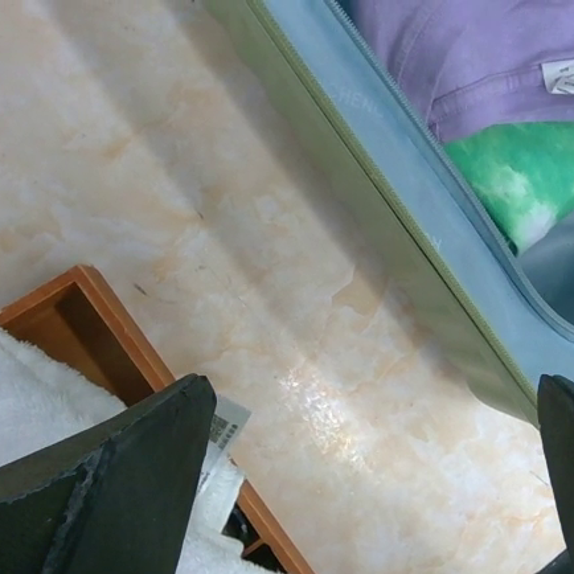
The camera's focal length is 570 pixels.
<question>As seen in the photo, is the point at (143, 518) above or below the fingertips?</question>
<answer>below</answer>
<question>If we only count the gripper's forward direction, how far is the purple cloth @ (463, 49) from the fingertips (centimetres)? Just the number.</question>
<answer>23</answer>
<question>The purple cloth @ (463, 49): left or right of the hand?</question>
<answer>right</answer>
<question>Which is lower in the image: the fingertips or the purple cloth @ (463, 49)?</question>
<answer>the fingertips</answer>
